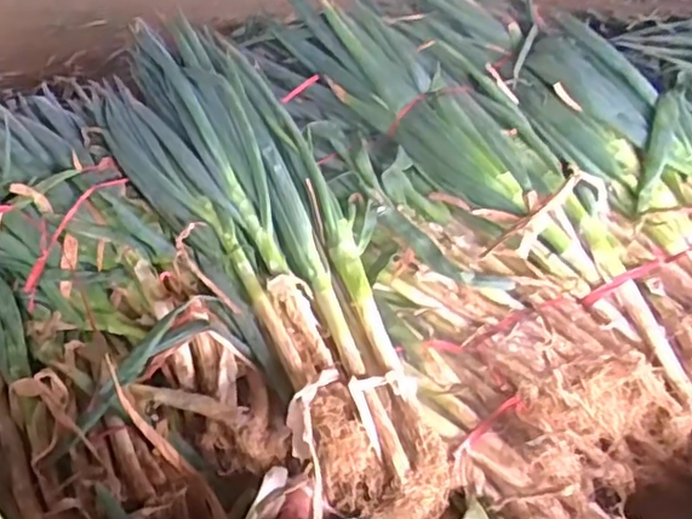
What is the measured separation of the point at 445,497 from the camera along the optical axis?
94.7 cm

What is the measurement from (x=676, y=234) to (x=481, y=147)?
38.9 centimetres

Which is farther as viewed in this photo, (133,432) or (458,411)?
(458,411)

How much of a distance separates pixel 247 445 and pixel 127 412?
0.172m

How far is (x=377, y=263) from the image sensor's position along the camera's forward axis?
1165 mm

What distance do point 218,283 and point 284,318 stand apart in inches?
5.00

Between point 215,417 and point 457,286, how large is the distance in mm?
438

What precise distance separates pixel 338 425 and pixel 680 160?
882 mm

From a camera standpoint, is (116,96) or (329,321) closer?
(329,321)

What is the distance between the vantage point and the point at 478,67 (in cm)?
143.4

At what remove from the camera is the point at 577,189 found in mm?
1215

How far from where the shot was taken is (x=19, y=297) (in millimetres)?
1099

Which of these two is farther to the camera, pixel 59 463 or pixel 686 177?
pixel 686 177

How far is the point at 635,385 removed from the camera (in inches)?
40.41

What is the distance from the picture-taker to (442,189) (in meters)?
1.248

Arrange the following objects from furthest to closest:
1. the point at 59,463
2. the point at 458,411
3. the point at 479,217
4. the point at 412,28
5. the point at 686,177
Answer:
the point at 412,28
the point at 686,177
the point at 479,217
the point at 458,411
the point at 59,463

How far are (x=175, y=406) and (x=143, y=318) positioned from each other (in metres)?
0.177

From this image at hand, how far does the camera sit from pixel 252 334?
3.335 feet

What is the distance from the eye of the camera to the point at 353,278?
1.064 m

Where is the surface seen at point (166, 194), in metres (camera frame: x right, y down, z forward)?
(-0.314, -0.113, 1.158)

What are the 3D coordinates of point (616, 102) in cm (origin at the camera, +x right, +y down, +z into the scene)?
(52.9, -31.1, 140.3)

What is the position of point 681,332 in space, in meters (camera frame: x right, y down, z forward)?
(0.512, 0.112, 1.106)

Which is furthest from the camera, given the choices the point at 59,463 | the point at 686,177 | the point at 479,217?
the point at 686,177
